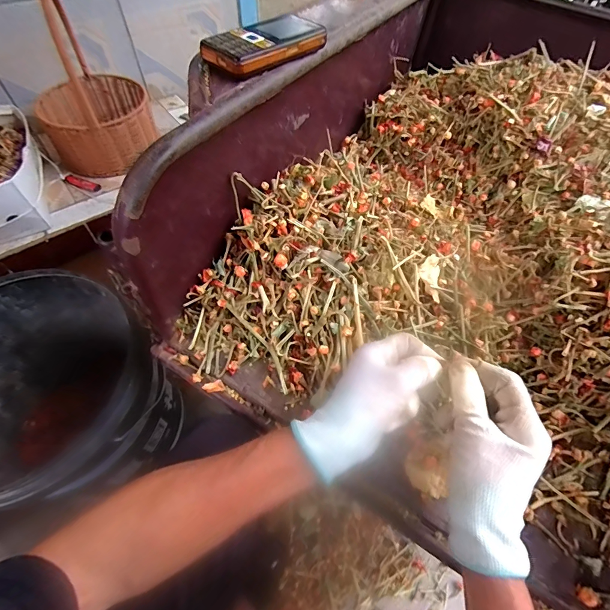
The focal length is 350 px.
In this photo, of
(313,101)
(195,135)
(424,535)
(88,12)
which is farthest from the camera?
(88,12)

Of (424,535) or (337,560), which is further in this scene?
(337,560)

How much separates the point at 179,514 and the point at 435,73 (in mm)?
793

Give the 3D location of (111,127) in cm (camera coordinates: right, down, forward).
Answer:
(-40.4, -37.3, 71.0)

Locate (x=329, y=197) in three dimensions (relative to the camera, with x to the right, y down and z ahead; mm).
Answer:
(34, -149, 468)

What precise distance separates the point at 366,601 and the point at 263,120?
30.85 inches

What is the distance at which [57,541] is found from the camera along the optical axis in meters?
0.269

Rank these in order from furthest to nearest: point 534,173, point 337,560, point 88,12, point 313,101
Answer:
1. point 88,12
2. point 337,560
3. point 534,173
4. point 313,101

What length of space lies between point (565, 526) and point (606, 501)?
54 millimetres

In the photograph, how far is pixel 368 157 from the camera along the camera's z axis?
606 mm

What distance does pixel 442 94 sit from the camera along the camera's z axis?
63.3cm

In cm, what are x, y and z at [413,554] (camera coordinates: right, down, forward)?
(19.9, 45.4, 65.7)

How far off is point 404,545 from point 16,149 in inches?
42.26

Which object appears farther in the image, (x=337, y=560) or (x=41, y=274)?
(x=337, y=560)

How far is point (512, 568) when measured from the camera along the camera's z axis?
0.241m

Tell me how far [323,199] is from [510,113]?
333 millimetres

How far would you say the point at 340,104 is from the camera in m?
0.548

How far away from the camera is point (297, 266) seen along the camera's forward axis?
0.415 m

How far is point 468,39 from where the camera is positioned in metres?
0.657

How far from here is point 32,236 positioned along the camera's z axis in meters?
0.662

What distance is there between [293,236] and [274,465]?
9.59 inches

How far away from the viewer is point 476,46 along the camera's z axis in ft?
2.158

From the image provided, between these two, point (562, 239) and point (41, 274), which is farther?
point (41, 274)
